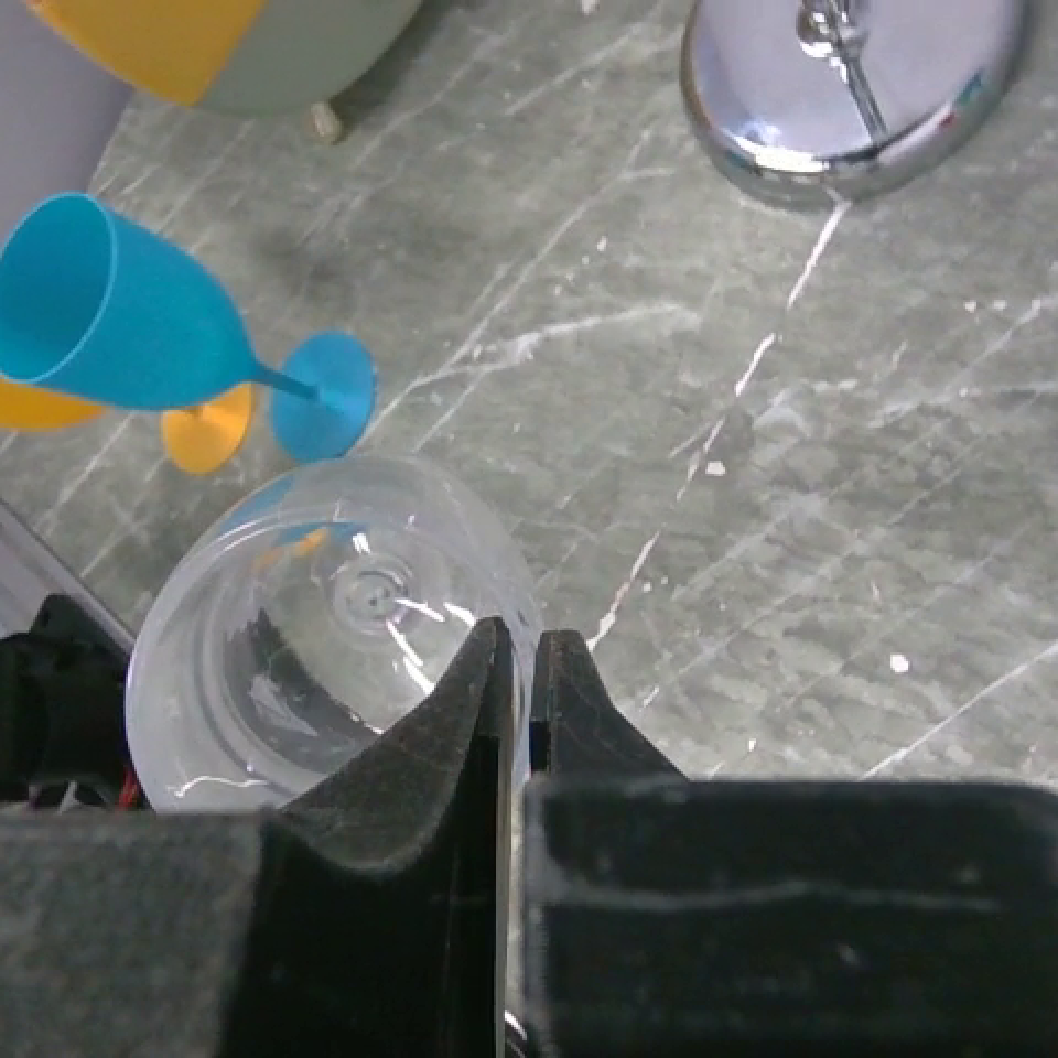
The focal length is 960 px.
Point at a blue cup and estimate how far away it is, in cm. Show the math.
Pixel: (117, 331)
Edges: (109, 405), (151, 231)
Apparent size = sqrt((151 - 109)^2 + (405 - 231)^2) = 179 px
Real size ≈ 7.4 cm
Depth = focal length * real size / apparent size = 960 * 7.4 / 179 = 39.7 cm
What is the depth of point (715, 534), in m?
0.416
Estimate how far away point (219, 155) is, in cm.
60.2
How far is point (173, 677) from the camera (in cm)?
19.3
